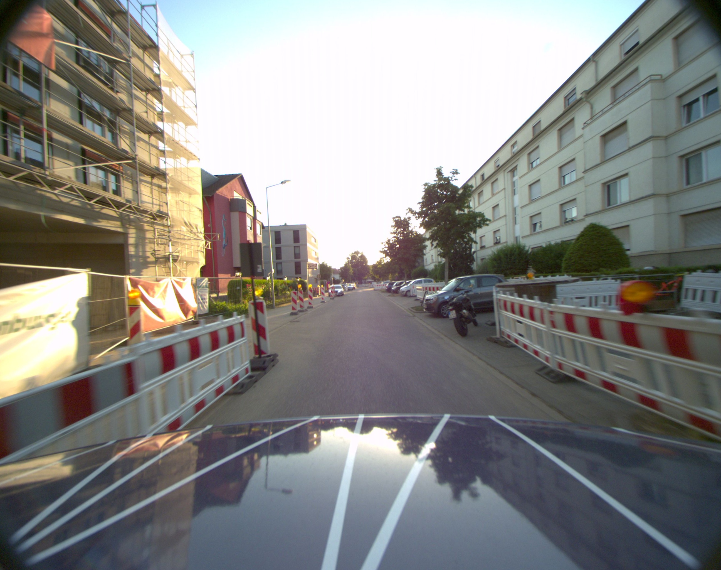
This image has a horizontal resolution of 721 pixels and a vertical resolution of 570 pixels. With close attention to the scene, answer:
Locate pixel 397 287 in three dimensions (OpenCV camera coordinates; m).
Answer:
(3.94, 0.02, 27.65)

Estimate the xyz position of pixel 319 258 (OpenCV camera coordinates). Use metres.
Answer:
(-9.70, -6.78, 57.81)

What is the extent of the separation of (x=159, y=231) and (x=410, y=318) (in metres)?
12.1

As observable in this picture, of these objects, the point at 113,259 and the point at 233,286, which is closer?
the point at 113,259

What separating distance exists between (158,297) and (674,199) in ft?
78.6

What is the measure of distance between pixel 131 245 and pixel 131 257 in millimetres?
580

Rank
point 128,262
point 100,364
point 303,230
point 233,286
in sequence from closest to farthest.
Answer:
point 100,364 → point 128,262 → point 233,286 → point 303,230

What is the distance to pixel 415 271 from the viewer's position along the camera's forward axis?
58326 mm

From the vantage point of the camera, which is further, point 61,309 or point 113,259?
point 113,259

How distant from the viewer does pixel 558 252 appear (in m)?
17.0

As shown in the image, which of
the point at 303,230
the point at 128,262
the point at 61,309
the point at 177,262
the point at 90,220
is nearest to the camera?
the point at 61,309

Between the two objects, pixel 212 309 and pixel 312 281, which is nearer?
pixel 212 309

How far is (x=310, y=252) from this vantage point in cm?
4889

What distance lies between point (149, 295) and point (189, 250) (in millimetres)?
6418

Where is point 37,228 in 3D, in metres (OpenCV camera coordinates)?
(-12.02, -2.19, 9.38)

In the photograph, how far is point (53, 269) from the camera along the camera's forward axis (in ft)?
38.8

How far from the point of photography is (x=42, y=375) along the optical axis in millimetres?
3727

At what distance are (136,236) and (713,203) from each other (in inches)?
1051

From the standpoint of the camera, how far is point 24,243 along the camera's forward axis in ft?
33.9

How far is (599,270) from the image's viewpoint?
475 inches

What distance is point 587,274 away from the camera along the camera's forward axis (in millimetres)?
12609

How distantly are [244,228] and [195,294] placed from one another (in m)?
16.7

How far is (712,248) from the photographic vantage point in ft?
38.4
